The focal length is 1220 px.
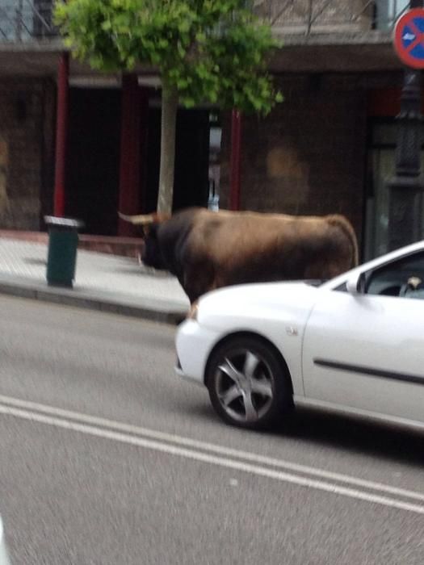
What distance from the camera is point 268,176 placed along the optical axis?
22.8 m

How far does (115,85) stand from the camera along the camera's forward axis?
82.4 ft

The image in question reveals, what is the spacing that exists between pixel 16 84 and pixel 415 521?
2062 centimetres

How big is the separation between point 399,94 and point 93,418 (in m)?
14.0

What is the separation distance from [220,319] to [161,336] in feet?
17.5

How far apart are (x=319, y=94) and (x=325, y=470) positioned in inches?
602

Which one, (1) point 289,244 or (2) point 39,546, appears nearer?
(2) point 39,546

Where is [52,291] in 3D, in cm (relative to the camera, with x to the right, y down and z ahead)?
(-217, 13, 1656)

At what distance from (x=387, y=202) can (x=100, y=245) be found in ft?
17.2

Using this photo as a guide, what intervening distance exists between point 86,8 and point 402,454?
1049 cm

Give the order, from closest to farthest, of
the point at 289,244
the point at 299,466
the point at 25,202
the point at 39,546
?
the point at 39,546 < the point at 299,466 < the point at 289,244 < the point at 25,202

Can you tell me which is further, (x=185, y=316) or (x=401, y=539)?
(x=185, y=316)

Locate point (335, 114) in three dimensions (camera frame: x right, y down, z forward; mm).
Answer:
(2239, -3051, 22094)

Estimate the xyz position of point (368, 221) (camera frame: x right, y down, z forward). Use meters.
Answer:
(2.84, -1.11, 22.12)

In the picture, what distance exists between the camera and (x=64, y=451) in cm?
766

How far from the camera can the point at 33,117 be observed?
25.8 m

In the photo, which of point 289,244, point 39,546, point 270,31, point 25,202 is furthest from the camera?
point 25,202

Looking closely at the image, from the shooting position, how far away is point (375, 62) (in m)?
20.3

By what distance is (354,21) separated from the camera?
20.4 meters

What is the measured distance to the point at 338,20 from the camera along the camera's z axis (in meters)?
20.6

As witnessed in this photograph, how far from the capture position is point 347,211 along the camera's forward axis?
72.4ft

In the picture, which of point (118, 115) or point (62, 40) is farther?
point (118, 115)

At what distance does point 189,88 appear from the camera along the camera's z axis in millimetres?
17703
